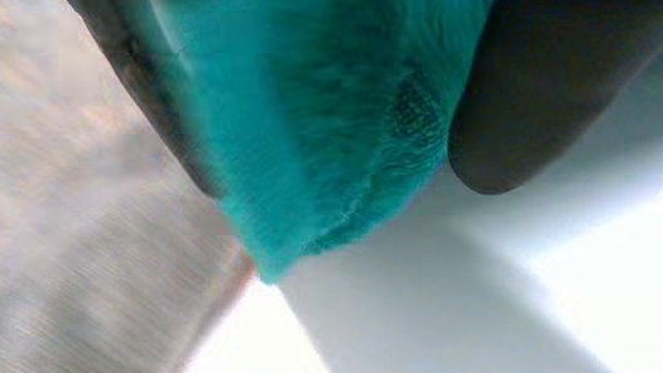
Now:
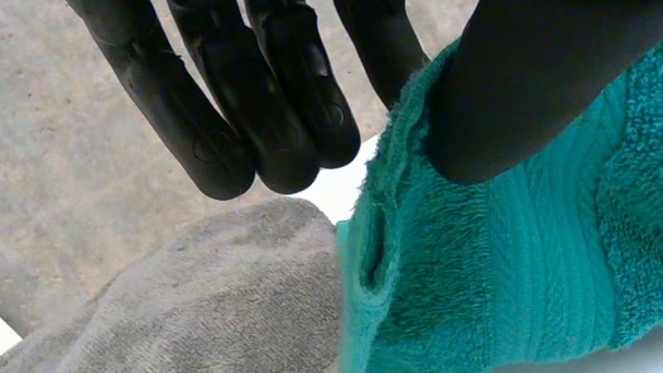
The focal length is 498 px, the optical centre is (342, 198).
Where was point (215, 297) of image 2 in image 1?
[85, 242]
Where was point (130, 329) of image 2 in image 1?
[1, 295]
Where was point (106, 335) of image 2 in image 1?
out of view
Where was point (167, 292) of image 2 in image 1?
[37, 248]
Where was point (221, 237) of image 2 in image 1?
[91, 175]
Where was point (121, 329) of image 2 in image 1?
out of view
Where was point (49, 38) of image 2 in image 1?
out of view
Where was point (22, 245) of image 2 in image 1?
out of view
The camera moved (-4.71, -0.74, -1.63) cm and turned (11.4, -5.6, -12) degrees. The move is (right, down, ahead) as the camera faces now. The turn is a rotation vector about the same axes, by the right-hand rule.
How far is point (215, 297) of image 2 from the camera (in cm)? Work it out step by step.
In image 1: (85, 242)
Lens distortion: small
With the camera's turn undone = (85, 242) rotated by (-11.4, 5.6, 12) degrees = (124, 290)
Parallax in x = 124 − 215 = -91 px
Pixels from centre = 124 − 342 = -218 px
Depth = (focal length × move right − pixels from centre × move ahead) / parallax = (498 × (-4.71) − (-218) × (-1.63)) / (-91) = (-2345.58 − 355.34) / (-91) = -2700.92 / (-91) = 29.7 cm
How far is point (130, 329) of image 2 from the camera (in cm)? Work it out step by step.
In image 1: (1, 295)
Lens distortion: small
With the camera's turn undone = (1, 295) rotated by (-11.4, 5.6, 12) degrees = (33, 324)
Parallax in x = 33 − 130 = -97 px
Pixels from centre = 33 − 342 = -309 px
Depth = (focal length × move right − pixels from centre × move ahead) / parallax = (498 × (-4.71) − (-309) × (-1.63)) / (-97) = (-2345.58 − 503.67) / (-97) = -2849.25 / (-97) = 29.4 cm
